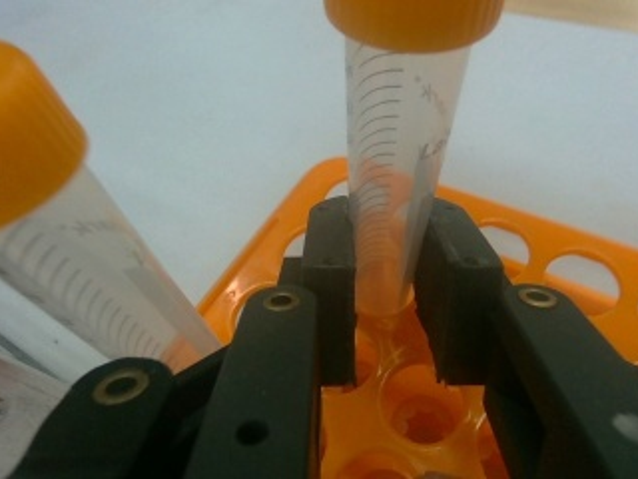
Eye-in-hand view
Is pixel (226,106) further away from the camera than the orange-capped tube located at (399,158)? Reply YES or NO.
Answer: YES
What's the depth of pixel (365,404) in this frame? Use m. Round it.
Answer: 0.10
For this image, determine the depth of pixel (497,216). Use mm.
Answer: 118
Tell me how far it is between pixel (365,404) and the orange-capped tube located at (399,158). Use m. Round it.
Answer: 0.06
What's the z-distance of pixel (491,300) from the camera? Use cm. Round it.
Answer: 8
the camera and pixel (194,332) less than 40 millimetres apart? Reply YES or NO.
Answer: NO
